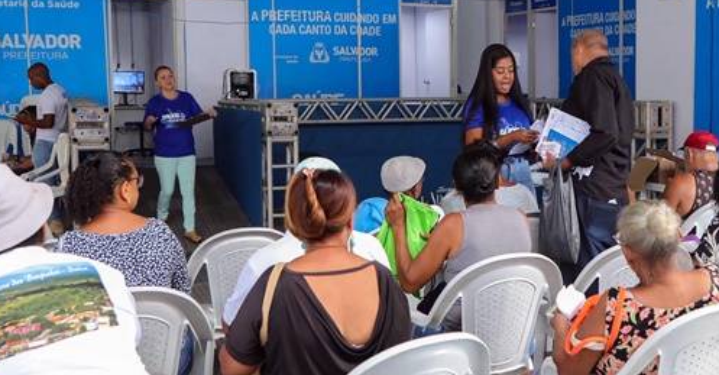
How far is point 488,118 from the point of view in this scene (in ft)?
15.6

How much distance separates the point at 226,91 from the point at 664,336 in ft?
31.0

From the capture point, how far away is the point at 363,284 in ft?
7.67

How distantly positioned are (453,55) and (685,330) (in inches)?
426

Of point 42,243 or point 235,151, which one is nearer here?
point 42,243

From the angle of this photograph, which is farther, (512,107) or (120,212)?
(512,107)

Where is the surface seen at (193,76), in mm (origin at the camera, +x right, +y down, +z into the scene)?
(-1999, -1352, 11571)

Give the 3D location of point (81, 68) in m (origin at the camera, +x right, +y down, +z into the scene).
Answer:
(-3.13, -1.35, 10.93)

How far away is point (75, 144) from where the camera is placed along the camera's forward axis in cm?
854

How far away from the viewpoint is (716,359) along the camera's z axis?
2493mm

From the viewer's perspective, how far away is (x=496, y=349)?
126 inches

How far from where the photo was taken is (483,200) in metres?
3.42

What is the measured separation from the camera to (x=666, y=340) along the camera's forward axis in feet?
7.73

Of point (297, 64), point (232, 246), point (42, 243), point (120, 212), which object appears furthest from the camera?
point (297, 64)

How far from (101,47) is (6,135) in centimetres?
155

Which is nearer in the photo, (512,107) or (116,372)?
(116,372)

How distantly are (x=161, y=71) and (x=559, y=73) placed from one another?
6795mm

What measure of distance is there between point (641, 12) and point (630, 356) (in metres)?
7.00

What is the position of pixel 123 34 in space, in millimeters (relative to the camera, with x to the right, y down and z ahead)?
(-3215, -2108, 13194)

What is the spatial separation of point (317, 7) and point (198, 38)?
1.52 meters

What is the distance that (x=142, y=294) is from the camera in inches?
109

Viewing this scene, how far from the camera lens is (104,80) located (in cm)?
1102

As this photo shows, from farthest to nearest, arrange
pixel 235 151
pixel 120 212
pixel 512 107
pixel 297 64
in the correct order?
pixel 297 64, pixel 235 151, pixel 512 107, pixel 120 212
